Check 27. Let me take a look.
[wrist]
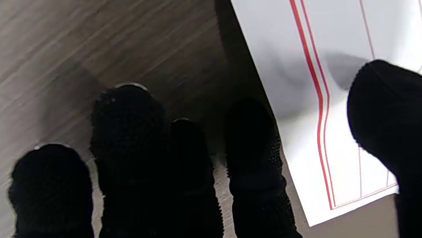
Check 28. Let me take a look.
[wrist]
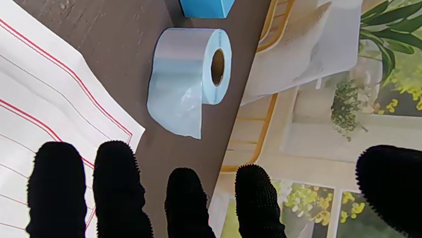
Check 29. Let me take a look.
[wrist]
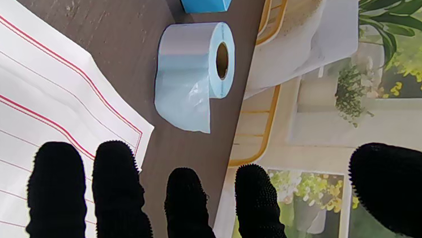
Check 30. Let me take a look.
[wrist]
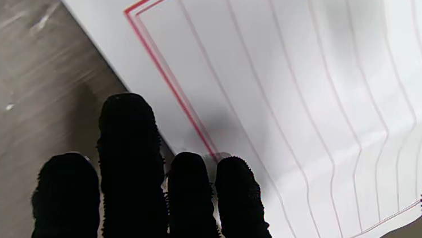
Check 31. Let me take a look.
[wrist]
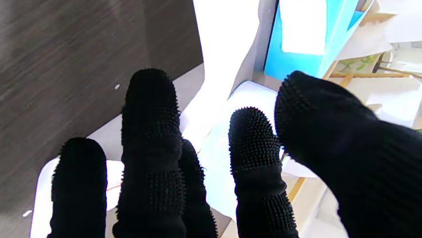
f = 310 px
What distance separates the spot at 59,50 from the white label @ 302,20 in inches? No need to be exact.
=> 9 inches
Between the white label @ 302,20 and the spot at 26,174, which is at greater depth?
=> the white label @ 302,20
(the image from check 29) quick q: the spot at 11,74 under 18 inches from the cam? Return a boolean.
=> true
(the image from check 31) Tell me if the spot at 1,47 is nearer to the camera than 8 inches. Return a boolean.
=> true
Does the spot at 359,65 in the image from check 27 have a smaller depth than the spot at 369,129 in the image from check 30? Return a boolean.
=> true
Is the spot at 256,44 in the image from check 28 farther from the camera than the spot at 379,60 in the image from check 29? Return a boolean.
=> true
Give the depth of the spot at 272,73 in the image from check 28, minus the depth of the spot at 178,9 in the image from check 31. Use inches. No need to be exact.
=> 18 inches
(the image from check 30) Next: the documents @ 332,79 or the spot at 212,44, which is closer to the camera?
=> the spot at 212,44
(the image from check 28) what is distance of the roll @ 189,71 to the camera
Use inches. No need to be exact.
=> 13 inches
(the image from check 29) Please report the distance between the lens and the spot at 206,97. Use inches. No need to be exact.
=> 14 inches
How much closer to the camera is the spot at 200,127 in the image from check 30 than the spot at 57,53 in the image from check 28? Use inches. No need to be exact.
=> 3 inches
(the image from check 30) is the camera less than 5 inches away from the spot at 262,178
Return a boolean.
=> false
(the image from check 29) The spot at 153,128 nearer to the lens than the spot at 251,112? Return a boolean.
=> true
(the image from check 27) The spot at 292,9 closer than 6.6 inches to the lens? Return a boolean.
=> true
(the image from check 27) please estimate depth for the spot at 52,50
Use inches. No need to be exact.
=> 3 inches
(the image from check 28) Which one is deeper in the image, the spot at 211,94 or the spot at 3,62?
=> the spot at 211,94
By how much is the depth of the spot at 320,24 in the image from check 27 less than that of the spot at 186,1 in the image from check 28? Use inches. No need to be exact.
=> 11 inches
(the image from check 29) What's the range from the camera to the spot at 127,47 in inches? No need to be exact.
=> 12 inches
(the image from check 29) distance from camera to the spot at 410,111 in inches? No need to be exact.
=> 20 inches
